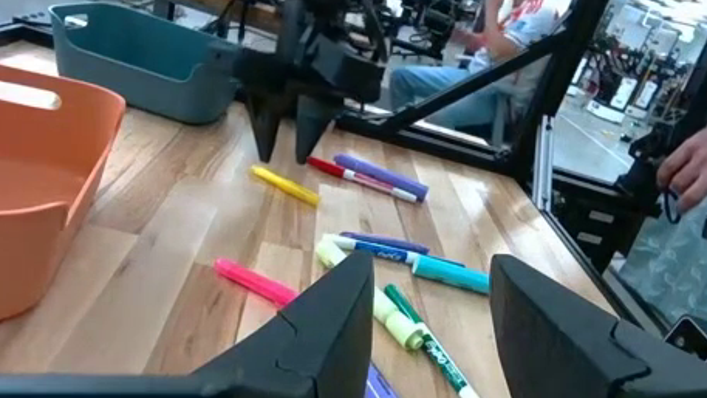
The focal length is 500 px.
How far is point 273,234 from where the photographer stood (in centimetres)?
45.0

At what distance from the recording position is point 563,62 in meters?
0.73

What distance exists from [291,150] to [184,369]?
36.9 centimetres

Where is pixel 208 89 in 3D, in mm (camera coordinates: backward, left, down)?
(-595, 167, -127)

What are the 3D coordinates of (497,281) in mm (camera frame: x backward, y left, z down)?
(-104, -30, 17)

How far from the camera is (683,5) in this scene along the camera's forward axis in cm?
352.7

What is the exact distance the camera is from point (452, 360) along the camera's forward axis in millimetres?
348

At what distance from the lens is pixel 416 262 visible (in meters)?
0.45

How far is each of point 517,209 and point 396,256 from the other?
28.7 cm

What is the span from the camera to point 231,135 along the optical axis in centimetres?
62.1

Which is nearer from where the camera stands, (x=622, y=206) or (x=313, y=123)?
(x=313, y=123)

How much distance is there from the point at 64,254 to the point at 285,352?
34.5 centimetres

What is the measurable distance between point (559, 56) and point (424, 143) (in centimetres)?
24.1

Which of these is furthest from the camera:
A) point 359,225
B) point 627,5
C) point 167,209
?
point 627,5

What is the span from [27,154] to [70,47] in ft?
0.69

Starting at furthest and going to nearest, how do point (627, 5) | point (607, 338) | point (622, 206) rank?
point (627, 5) → point (622, 206) → point (607, 338)

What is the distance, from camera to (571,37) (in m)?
0.71

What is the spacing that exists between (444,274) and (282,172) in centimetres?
22.3

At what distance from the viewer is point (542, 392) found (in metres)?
0.08

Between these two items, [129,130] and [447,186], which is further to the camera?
[447,186]

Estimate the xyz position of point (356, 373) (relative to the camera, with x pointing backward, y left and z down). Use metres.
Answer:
(-0.081, -0.001, 0.028)

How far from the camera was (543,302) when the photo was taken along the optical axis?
8.0 centimetres

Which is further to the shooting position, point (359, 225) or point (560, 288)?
point (359, 225)
